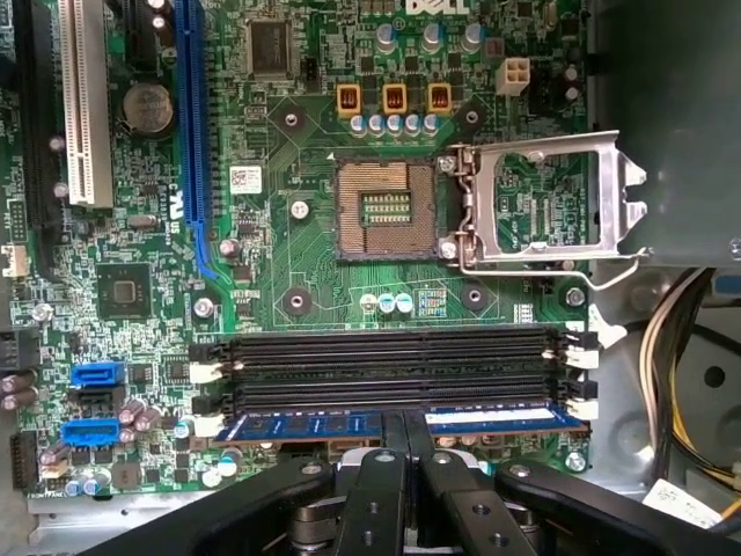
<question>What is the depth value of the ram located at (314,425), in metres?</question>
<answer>0.180 m</answer>
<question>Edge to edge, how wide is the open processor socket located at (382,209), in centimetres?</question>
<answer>4.0 cm</answer>
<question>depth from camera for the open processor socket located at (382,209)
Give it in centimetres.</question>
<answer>19.1 cm</answer>
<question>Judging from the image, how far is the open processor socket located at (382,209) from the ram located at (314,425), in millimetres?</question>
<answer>92 mm</answer>
